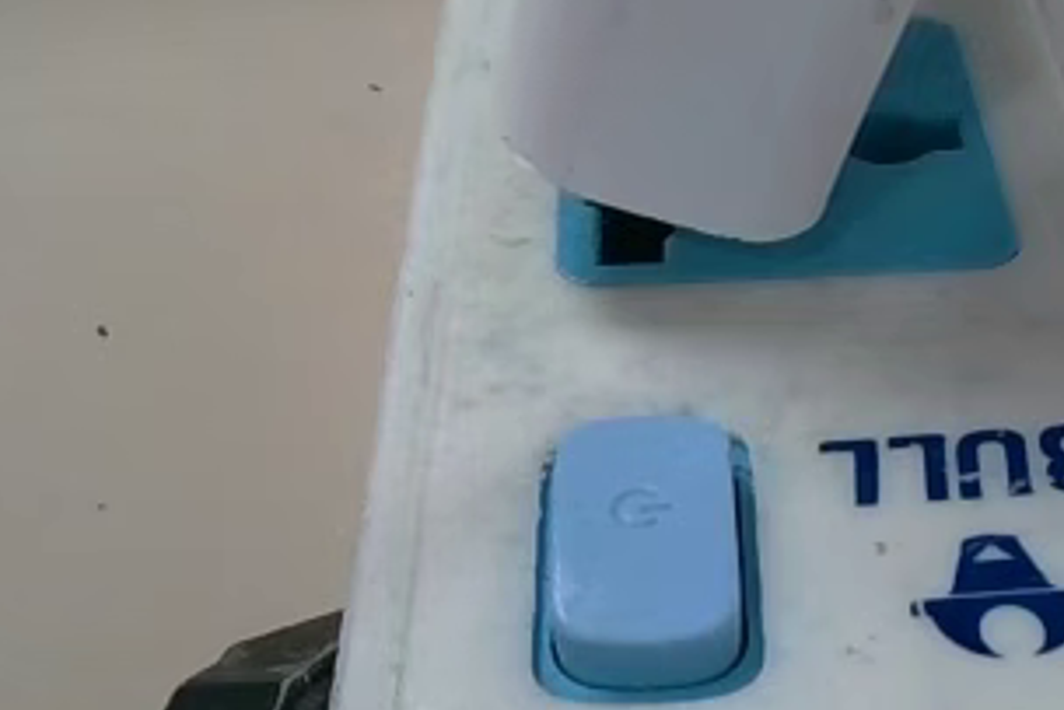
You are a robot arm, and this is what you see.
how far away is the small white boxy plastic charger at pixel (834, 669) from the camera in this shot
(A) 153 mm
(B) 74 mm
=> (B)
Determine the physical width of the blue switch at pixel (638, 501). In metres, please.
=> 0.011 m
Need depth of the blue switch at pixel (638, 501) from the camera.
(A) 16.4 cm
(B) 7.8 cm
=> (B)
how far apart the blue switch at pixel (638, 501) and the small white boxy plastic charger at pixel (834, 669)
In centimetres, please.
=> 1.5 cm
